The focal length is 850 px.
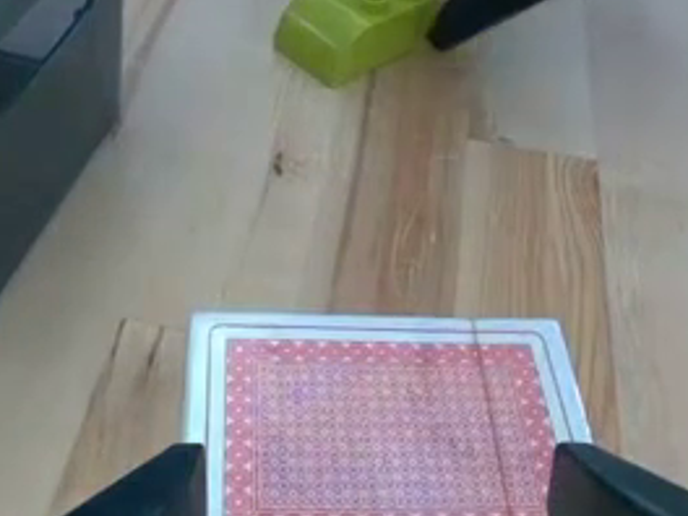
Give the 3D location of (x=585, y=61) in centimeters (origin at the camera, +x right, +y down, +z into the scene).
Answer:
(9.0, -7.3, 32.6)

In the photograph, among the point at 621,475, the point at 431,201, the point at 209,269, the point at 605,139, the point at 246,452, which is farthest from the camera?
the point at 605,139

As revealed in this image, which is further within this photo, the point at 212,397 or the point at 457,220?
the point at 457,220

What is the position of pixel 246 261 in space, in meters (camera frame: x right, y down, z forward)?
(-0.028, 0.001, 0.239)

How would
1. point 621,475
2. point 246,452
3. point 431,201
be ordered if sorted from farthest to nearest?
point 431,201, point 246,452, point 621,475

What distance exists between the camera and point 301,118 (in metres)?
0.285

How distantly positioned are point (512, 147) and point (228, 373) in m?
0.141

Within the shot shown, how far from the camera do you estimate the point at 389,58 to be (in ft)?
1.018

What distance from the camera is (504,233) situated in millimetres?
258

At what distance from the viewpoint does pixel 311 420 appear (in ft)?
0.604

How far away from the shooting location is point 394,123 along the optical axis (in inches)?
11.35

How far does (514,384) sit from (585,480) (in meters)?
0.103

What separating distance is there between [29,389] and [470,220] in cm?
13.6

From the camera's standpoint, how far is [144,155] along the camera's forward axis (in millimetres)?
265

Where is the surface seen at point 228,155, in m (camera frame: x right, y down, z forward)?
(-0.037, -0.032, 0.268)

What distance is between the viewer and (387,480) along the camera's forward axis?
17.6 cm

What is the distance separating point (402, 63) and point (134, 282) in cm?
13.7

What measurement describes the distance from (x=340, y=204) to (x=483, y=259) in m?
0.046

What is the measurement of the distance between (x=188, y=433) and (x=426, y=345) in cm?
6.0

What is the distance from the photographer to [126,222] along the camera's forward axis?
24.4 centimetres

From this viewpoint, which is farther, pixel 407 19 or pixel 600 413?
pixel 407 19

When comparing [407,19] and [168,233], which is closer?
[168,233]

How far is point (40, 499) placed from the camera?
0.183 m
